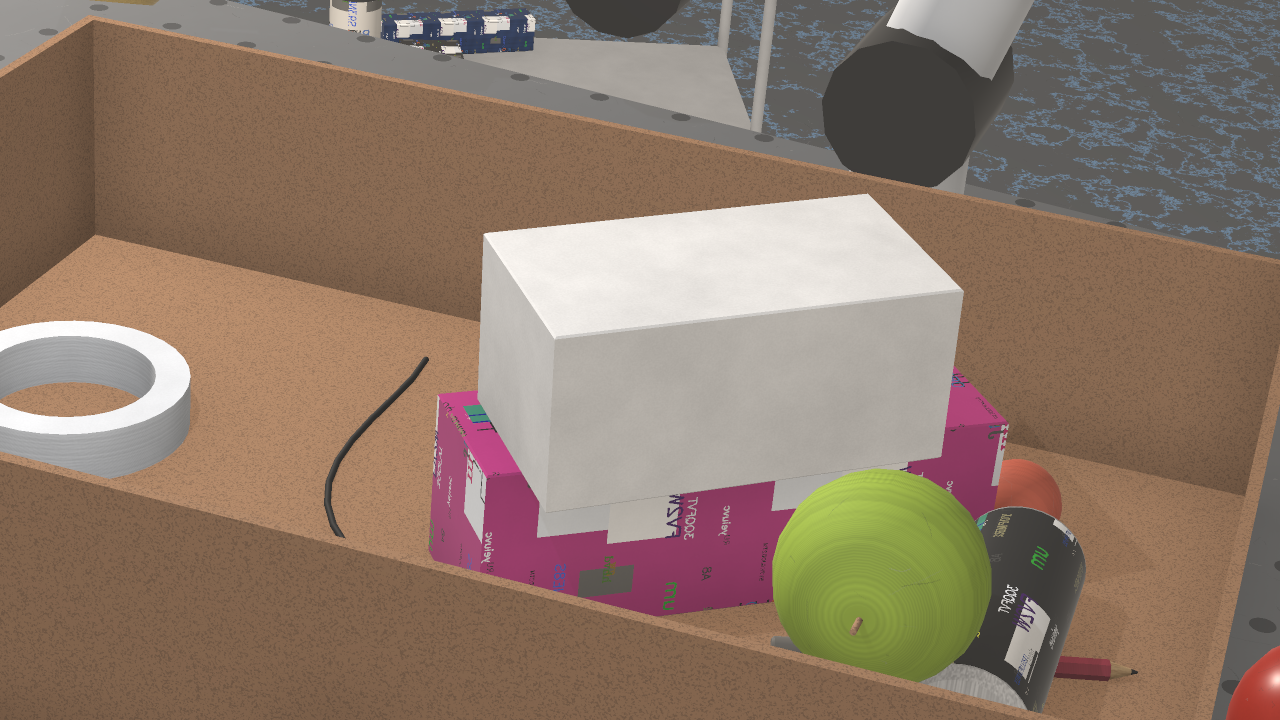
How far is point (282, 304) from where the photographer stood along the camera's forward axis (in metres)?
1.279

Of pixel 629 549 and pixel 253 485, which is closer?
pixel 629 549

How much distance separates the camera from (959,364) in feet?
3.969

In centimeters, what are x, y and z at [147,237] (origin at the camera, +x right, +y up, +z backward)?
(-25.2, 6.3, -132.1)

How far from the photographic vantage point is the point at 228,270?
1.308 m

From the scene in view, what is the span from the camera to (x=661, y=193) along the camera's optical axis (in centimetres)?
122.0

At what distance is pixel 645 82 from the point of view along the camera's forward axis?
10.309ft

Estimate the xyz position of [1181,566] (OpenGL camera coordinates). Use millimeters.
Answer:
(237, -90, -1132)

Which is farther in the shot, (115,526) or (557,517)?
(557,517)

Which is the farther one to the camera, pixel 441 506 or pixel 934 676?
pixel 441 506

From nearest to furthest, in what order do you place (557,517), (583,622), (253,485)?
(583,622) < (557,517) < (253,485)

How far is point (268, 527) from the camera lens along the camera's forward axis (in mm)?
874

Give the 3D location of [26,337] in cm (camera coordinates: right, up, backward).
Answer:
(-27.8, 1.0, -117.5)

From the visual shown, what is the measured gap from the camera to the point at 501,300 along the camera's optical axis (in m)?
1.002

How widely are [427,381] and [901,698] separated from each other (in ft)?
1.473

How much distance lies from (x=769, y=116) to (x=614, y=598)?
2.887 meters

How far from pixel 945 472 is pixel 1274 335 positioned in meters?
0.185

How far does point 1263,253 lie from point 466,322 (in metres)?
2.511

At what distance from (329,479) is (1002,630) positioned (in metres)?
0.315

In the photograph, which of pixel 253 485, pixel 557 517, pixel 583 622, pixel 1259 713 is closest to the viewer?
pixel 583 622

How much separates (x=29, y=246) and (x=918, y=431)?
0.482 m

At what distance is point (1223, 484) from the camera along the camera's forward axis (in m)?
1.194

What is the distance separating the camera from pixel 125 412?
3.681 feet
